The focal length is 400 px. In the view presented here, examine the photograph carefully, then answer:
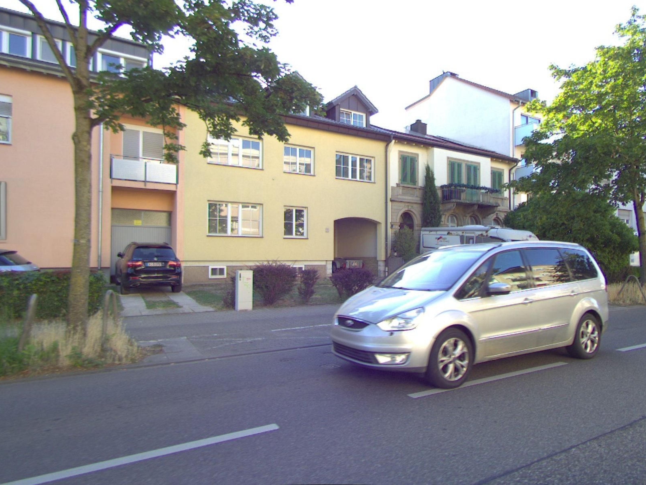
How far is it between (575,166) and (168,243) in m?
16.7

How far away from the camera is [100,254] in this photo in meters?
15.6

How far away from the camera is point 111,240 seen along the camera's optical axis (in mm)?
17115

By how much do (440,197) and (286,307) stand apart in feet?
51.8

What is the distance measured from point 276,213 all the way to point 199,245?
391 centimetres

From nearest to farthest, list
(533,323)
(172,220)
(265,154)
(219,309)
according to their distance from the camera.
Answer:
(533,323)
(219,309)
(172,220)
(265,154)

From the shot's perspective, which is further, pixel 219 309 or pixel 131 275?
pixel 131 275

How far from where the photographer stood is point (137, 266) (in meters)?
12.7

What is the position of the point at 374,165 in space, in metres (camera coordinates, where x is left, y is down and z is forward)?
(-2.89, -4.12, 22.19)

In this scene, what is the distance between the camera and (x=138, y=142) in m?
17.4

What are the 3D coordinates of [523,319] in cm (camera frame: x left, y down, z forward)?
(-259, 95, 508)

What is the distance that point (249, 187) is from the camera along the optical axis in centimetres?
1860

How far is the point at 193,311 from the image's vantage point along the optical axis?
9.82 metres

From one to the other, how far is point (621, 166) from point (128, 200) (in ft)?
65.3

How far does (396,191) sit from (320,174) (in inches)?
201

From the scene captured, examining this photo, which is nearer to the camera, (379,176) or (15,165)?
(15,165)

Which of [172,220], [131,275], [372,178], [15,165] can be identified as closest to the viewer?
[131,275]

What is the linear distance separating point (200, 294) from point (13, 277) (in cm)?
478

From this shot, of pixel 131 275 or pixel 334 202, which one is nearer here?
pixel 131 275

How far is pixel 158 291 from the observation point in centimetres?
1330

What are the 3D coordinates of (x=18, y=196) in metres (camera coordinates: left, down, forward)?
(10.85, -1.57, 14.41)

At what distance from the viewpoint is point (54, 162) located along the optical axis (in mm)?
14956

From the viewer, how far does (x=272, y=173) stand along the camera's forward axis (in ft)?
62.9
